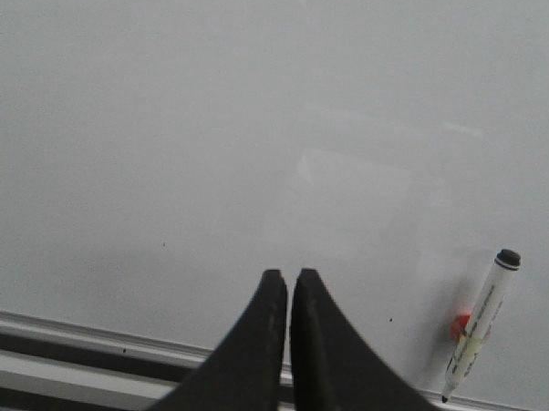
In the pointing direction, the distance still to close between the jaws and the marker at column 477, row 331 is 16 cm.
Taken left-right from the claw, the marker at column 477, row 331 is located 13 cm right.
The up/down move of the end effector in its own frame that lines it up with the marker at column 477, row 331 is 14 cm down.
